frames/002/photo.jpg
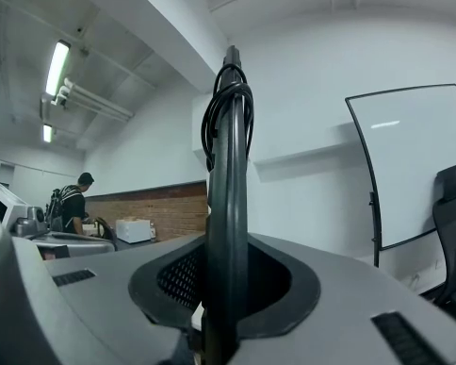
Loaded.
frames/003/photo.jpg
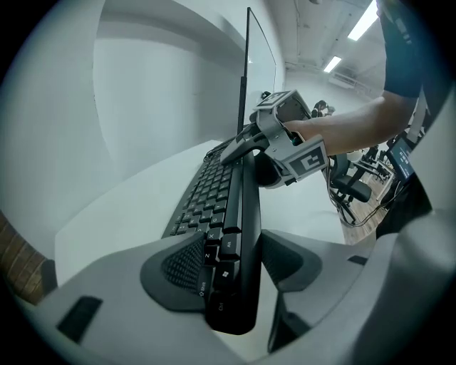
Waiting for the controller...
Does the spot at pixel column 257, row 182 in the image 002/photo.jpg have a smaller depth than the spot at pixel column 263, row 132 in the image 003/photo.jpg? No
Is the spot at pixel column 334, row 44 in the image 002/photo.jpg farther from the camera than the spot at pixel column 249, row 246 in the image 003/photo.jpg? Yes
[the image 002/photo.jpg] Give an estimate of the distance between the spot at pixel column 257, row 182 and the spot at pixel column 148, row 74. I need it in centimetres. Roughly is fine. Around 223cm
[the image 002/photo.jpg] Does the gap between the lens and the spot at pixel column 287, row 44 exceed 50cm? Yes
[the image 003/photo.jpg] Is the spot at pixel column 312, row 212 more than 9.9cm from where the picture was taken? Yes
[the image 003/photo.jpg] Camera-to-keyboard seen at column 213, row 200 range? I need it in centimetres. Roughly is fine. Around 13cm
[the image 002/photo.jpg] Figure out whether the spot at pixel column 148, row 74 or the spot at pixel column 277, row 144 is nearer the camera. The spot at pixel column 277, row 144
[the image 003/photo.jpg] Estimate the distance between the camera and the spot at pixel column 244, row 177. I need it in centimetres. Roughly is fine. Around 13cm
